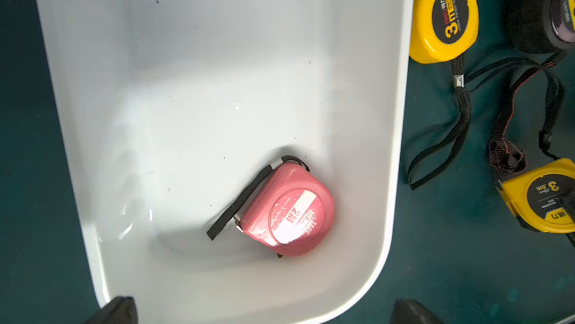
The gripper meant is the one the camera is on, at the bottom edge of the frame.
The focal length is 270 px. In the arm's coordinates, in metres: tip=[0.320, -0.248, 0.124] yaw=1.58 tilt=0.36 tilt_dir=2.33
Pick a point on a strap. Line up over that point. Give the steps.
Strap: at (232, 210)
Spot straight below the gripper: (225, 201)
Error right in the picture: about 0.005 m
Error up in the picture: about -0.005 m
Picture right, in the arm's axes = (cos(yaw), sin(yaw)) = (cos(1.58), sin(1.58)) = (-0.009, 1.000)
Picture up, in the arm's axes = (-sin(yaw), cos(yaw)) = (-1.000, -0.009)
Move = error right * picture right + error up * picture up = 0.005 * (-0.009, 1.000) + (-0.005) * (-1.000, -0.009) = (0.005, 0.005) m
Target = tip + move = (0.320, -0.248) + (0.005, 0.005) = (0.325, -0.243) m
Length of the move = sqrt(0.005^2 + 0.005^2) = 0.007 m
Already lined up (within 0.02 m)? 0.007 < 0.02, so yes
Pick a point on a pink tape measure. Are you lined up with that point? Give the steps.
Pink tape measure: at (286, 218)
Spot straight below the gripper: (225, 201)
Error right in the picture: about 0.040 m
Error up in the picture: about -0.008 m
Picture right, in the arm's axes = (cos(yaw), sin(yaw)) = (cos(1.58), sin(1.58)) = (-0.009, 1.000)
Picture up, in the arm's axes = (-sin(yaw), cos(yaw)) = (-1.000, -0.009)
Move = error right * picture right + error up * picture up = 0.040 * (-0.009, 1.000) + (-0.008) * (-1.000, -0.009) = (0.008, 0.040) m
Target = tip + move = (0.320, -0.248) + (0.008, 0.040) = (0.328, -0.208) m
Length of the move = sqrt(0.008^2 + 0.040^2) = 0.041 m
Lined up (within 0.02 m)? 0.041 >= 0.02, so no
